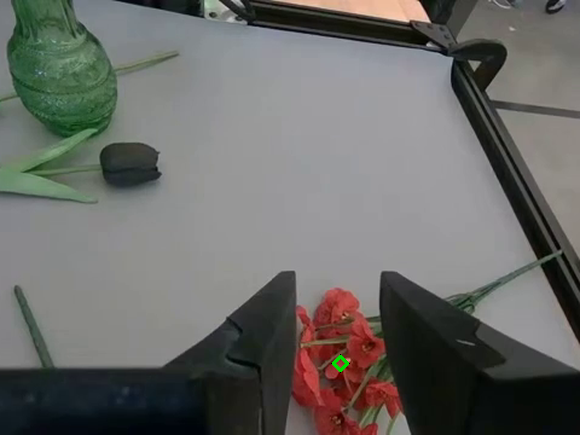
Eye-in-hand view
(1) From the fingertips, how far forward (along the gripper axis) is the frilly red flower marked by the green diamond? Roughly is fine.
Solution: 4 inches
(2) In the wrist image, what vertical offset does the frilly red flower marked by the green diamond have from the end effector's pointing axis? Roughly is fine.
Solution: 5 inches down
